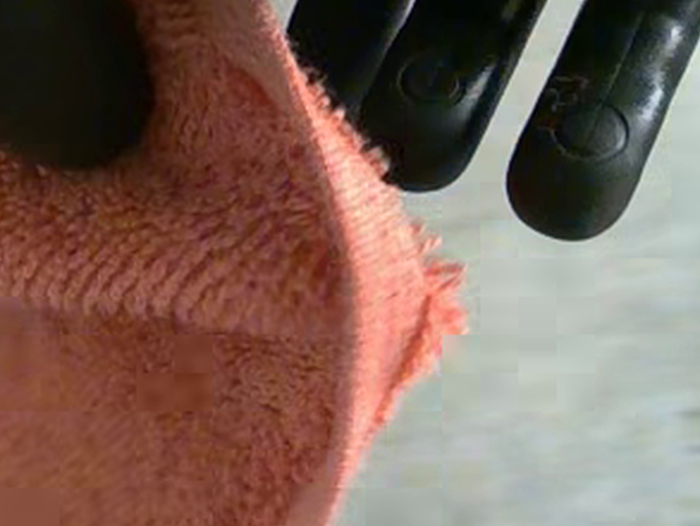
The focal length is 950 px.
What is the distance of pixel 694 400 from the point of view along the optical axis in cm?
60.9

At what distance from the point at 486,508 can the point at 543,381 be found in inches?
3.29

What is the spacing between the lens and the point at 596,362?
1.950 ft

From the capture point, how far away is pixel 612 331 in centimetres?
59.6

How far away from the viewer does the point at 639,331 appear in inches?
23.61

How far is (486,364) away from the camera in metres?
0.578

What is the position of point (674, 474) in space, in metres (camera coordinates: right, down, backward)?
(0.201, 0.131, -0.609)

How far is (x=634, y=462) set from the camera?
1.976 feet

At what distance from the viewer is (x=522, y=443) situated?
23.03 inches

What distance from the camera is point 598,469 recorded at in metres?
0.597

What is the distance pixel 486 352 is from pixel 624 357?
9.0cm

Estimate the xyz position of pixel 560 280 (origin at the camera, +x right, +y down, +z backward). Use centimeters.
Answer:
(12.7, 1.0, -58.7)

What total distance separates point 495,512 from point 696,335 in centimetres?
16.8
